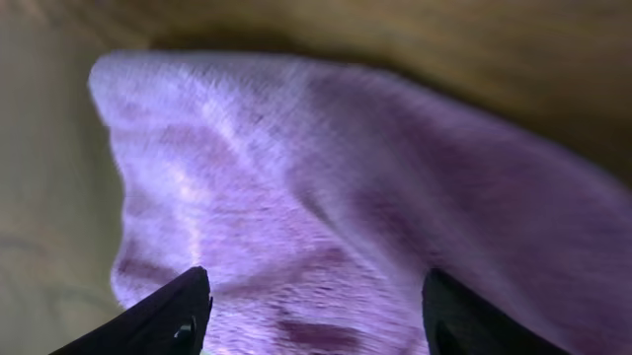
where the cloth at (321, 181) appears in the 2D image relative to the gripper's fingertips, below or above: above
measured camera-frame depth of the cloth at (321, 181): 15 centimetres
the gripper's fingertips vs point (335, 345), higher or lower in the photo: higher
